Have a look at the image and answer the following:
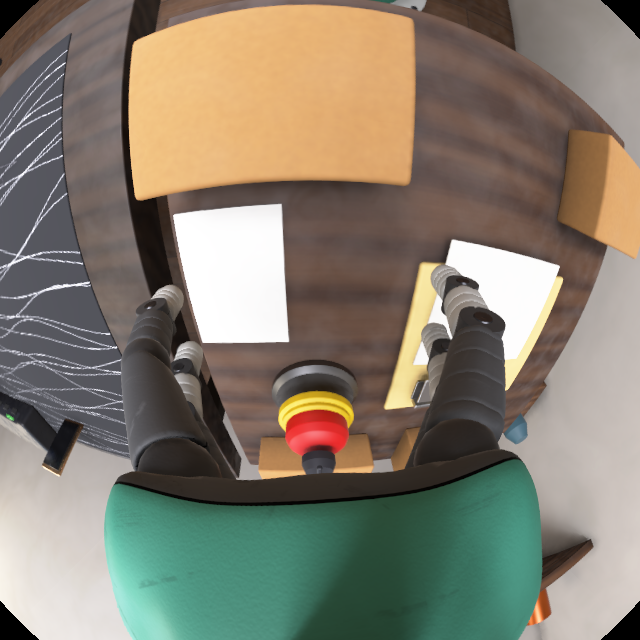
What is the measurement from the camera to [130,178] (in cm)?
15.4

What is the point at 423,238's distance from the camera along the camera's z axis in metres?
0.197

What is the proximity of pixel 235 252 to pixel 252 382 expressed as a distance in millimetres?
153

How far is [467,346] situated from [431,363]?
0.194ft

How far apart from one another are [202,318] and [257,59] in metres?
0.213

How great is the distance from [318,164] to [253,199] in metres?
0.079

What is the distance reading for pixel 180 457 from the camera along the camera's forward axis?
0.128ft

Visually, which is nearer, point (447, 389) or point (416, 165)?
point (447, 389)

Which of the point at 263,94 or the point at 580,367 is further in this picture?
the point at 580,367

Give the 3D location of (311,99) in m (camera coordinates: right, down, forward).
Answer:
(-0.004, -0.108, 0.093)

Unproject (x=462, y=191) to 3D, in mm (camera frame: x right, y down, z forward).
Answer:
(119, -108, 173)

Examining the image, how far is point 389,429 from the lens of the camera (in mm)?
357

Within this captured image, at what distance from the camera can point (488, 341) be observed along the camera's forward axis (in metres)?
0.063

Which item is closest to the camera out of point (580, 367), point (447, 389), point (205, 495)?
point (205, 495)

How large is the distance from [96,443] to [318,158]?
28.22 inches

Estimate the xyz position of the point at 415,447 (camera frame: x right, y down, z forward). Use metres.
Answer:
(0.035, 0.046, 0.080)

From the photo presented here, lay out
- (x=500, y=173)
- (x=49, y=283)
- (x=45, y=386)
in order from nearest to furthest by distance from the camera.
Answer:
(x=500, y=173) < (x=49, y=283) < (x=45, y=386)

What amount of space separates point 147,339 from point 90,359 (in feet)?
1.028

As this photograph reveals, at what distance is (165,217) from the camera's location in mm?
822

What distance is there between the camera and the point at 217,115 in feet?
0.304

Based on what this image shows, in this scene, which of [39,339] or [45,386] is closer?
[39,339]

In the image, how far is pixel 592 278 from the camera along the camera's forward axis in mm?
223

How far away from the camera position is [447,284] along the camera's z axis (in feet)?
0.341
